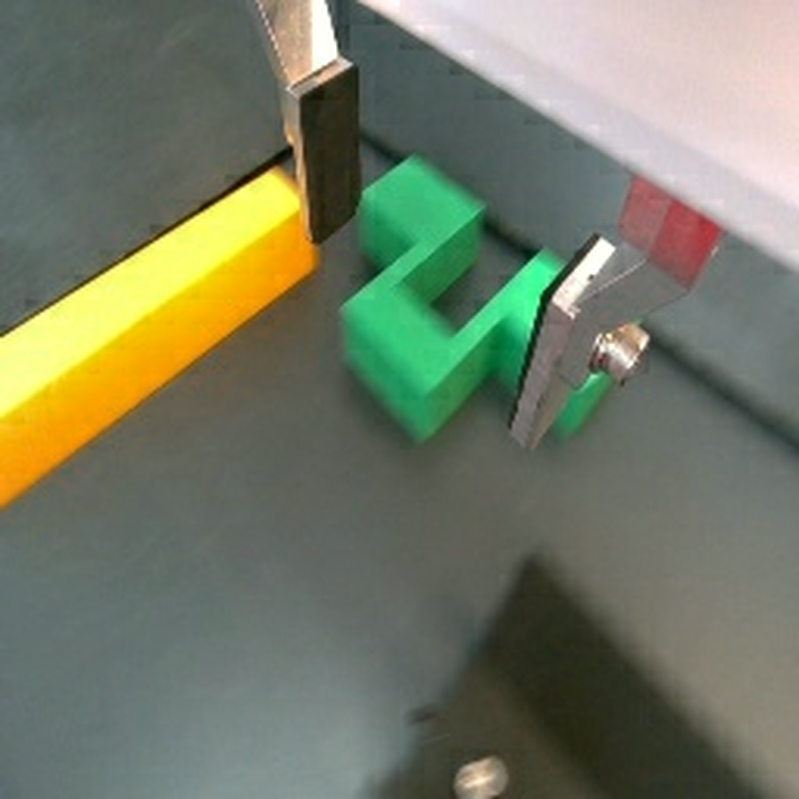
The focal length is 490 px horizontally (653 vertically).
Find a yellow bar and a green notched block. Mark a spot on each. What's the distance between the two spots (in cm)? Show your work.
Yellow bar: at (67, 372), depth ≈ 22.4 cm
Green notched block: at (419, 229), depth ≈ 28.1 cm
Gap across the image ≈ 17.9 cm
Depth gap = 28.1 - 22.4 = 5.7 cm
Distance = sqrt(gap across the image^2 + depth gap^2) = sqrt(17.9^2 + 5.7^2) = 18.8 cm
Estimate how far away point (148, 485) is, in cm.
23.6
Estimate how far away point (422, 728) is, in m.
0.185
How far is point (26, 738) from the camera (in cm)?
18.4
